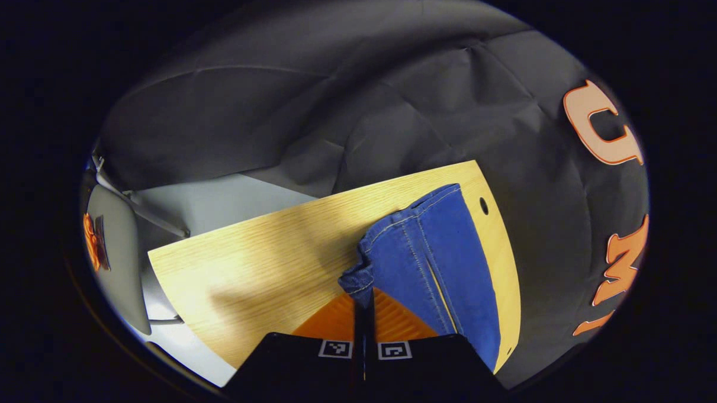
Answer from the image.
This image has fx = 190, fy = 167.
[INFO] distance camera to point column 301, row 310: 13.2 centimetres
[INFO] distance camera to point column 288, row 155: 80.7 centimetres
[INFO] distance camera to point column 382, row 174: 78.7 centimetres
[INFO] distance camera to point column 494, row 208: 52.4 centimetres
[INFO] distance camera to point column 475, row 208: 41.5 centimetres
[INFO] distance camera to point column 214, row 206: 72.2 centimetres
